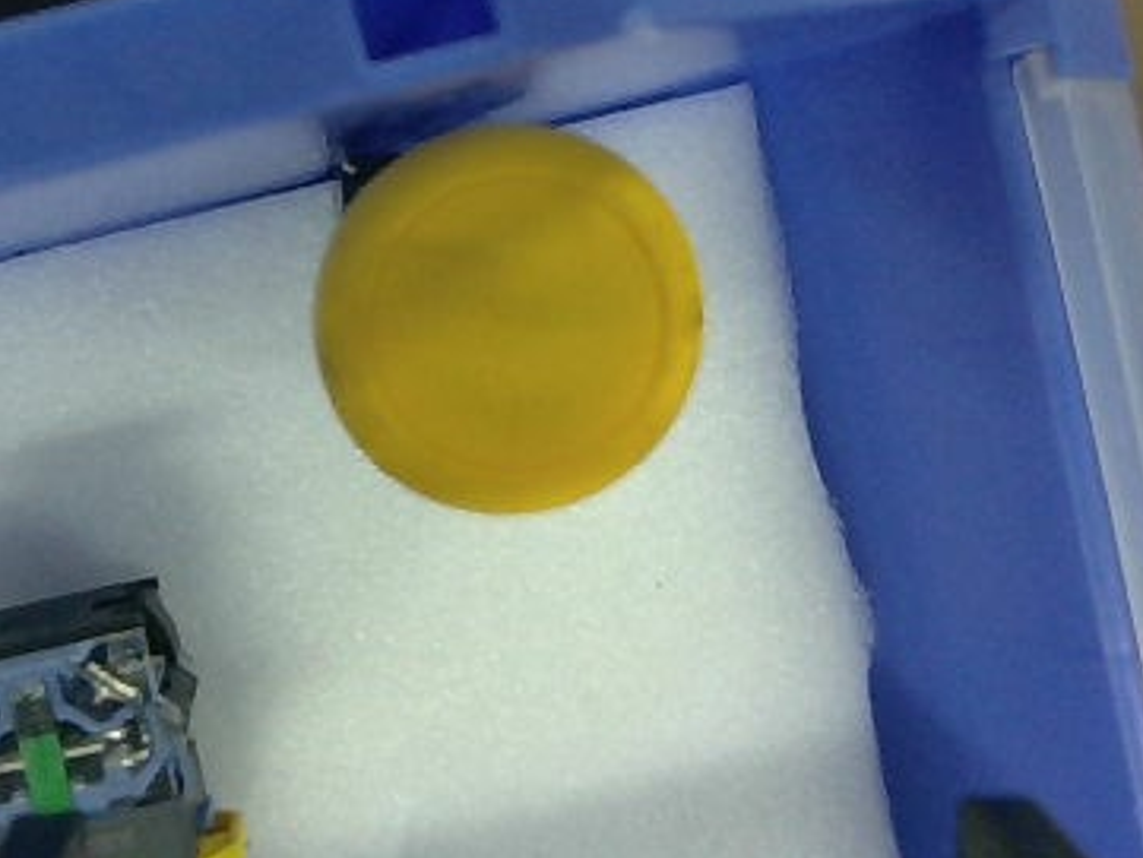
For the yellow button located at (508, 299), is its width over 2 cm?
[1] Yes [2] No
1
